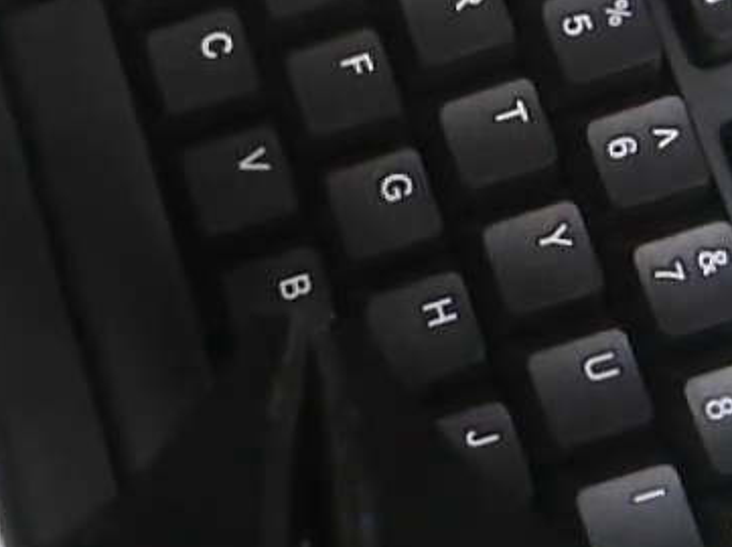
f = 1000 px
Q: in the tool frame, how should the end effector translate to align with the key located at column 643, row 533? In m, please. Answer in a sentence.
The offset is 0.046 m to the right and 0.021 m down.

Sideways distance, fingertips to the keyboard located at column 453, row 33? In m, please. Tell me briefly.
Looks like 0.022 m to the right.

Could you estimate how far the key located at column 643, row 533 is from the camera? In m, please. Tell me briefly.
0.137 m from the camera.

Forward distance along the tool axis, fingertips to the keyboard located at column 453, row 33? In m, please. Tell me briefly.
0.044 m or so.

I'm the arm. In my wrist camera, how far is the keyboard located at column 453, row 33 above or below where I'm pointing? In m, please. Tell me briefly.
Moving 0.040 m up aligns it.

